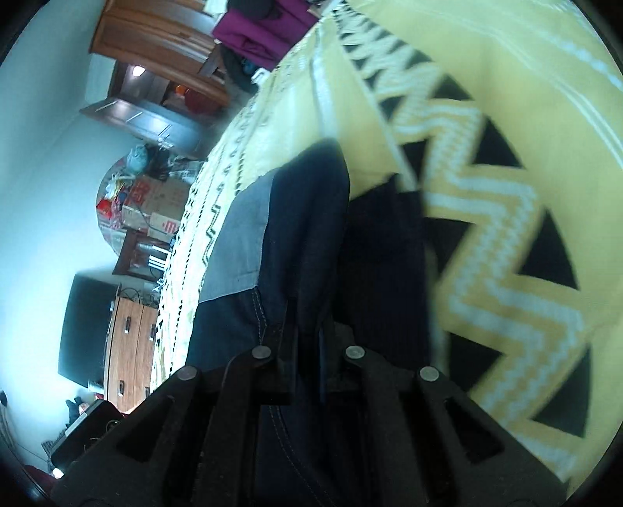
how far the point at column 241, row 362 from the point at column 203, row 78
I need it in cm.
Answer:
roughly 217cm
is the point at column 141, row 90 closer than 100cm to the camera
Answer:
no
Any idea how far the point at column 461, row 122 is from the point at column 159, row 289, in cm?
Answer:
roughly 197cm
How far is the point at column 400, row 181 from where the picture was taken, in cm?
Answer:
roughly 16cm
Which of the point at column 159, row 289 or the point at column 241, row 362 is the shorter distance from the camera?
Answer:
the point at column 241, row 362
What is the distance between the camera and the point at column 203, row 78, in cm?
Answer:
roughly 147cm
